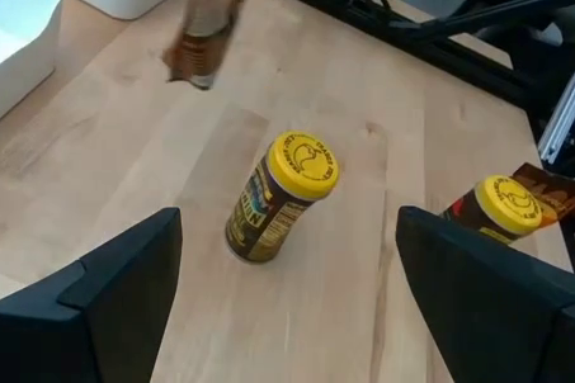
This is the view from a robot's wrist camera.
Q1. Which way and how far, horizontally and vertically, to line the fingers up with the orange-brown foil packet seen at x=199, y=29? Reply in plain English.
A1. The move is 40 millimetres left and 44 millimetres up.

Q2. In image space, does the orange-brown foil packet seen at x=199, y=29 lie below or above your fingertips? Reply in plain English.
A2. The orange-brown foil packet seen at x=199, y=29 appears above the fingertips in the image.

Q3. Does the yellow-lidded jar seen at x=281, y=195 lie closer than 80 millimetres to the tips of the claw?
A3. No.

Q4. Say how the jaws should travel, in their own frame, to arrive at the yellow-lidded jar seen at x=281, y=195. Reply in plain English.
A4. In the gripper's own frame, the offset from the fingertips to the yellow-lidded jar seen at x=281, y=195 is 11 millimetres right, 57 millimetres down and 143 millimetres forward.

